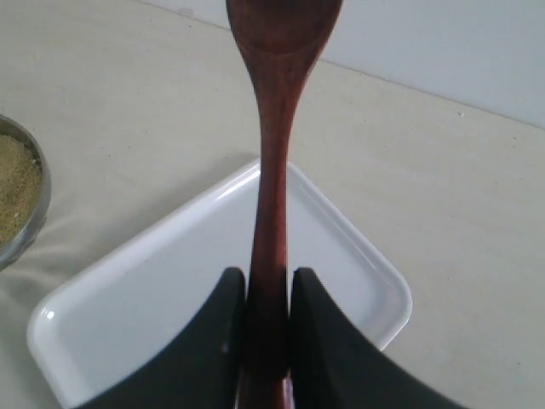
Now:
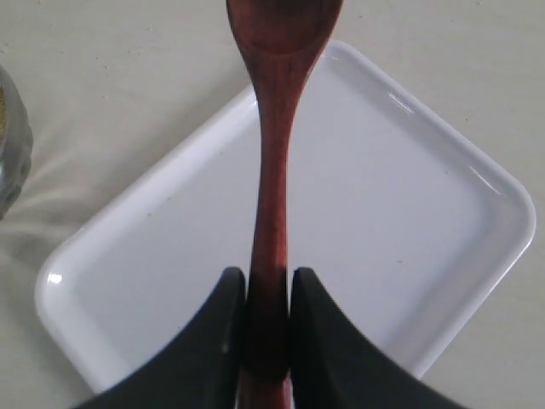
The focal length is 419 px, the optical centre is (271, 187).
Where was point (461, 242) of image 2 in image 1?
[360, 315]
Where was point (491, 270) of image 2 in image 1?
[379, 338]
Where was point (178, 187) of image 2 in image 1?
[154, 253]
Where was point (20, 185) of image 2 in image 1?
[35, 238]
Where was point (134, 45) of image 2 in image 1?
[134, 142]
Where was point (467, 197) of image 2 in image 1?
[367, 282]
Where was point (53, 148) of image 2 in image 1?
[58, 213]
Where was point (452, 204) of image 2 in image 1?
[357, 286]
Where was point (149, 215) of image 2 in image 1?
[128, 272]
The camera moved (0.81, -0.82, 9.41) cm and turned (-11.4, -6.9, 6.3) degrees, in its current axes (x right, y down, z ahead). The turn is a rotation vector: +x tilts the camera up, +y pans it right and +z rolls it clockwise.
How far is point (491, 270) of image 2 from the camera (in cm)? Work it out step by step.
Match in image 1: (379, 338)
Lens distortion: small
Without the rotation = (379, 338) rotated by (11.4, 6.9, -6.3) degrees = (440, 238)
Shift in x = 440 − 491 = -51 px
Pixels from centre = 440 − 271 = 169 px
Depth = (focal length × move right − pixels from centre × move ahead) / shift = (419 × 0.81 − 169 × 9.41) / (-51) = (339.39 − 1590.29) / (-51) = -1250.9 / (-51) = 24.5 cm
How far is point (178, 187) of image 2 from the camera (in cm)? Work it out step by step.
Match in image 1: (154, 253)
Lens distortion: small
Without the rotation = (154, 253) rotated by (11.4, 6.9, -6.3) degrees = (211, 178)
Shift in x = 211 − 178 = 33 px
Pixels from centre = 211 − 271 = -60 px
Depth = (focal length × move right − pixels from centre × move ahead) / shift = (419 × 0.81 − (-60) × 9.41) / 33 = (339.39 − (-564.6)) / 33 = 903.99 / 33 = 27.4 cm
